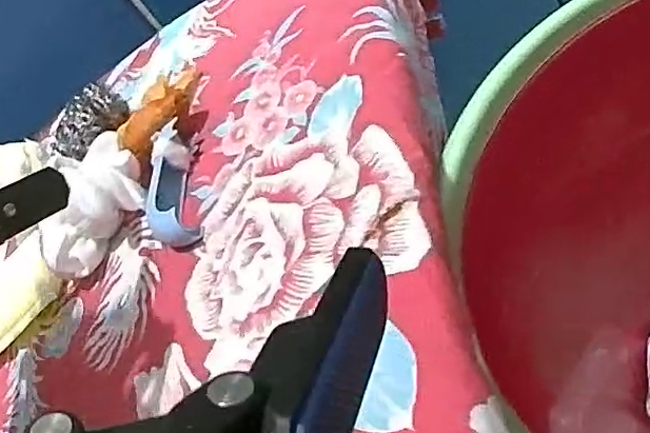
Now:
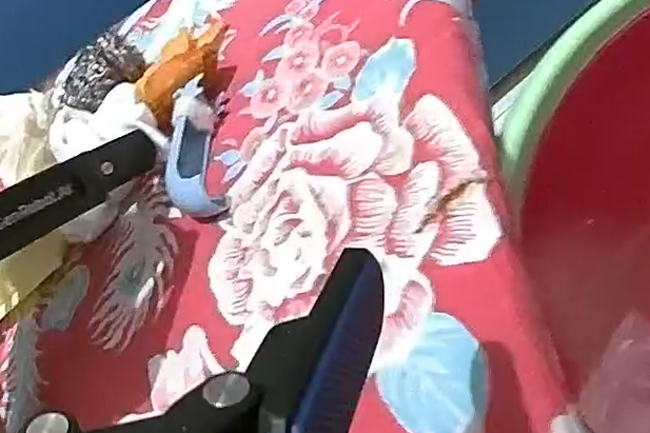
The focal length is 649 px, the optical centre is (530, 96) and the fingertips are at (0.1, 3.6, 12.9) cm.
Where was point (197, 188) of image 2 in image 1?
[173, 221]
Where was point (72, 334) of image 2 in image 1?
[67, 360]
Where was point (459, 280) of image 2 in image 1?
[395, 288]
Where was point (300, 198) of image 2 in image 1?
[263, 224]
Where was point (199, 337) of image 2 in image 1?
[177, 353]
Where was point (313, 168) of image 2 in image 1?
[273, 196]
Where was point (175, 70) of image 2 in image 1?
[151, 115]
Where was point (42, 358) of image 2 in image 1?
[41, 383]
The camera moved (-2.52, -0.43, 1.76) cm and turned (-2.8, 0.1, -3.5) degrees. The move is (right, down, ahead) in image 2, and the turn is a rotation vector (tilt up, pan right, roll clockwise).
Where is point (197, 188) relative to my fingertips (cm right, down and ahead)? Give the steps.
Match in image 1: (173, 221)
Lens distortion: too large to triangulate
Estimated depth ≈ 22.2 cm
Right of the camera ≈ -12.7 cm
Down from the camera ≈ 3.5 cm
Offset = (right, down, depth) − fingertips = (-12.7, 3.5, 22.2) − (0.1, 3.6, 12.9) = (-12.8, -0.1, 9.3) cm
If I closed now, would that point be between the fingertips? no
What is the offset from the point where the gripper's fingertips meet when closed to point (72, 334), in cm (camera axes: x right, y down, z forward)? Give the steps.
Match in image 1: (67, 360)
Lens distortion: too large to triangulate
Estimated depth ≈ 22.0 cm
Right of the camera ≈ -20.3 cm
Down from the camera ≈ 10.6 cm
Offset = (right, down, depth) − fingertips = (-20.3, 10.6, 22.0) − (0.1, 3.6, 12.9) = (-20.4, 7.0, 9.1) cm
If I closed now, would that point be between the fingertips? no
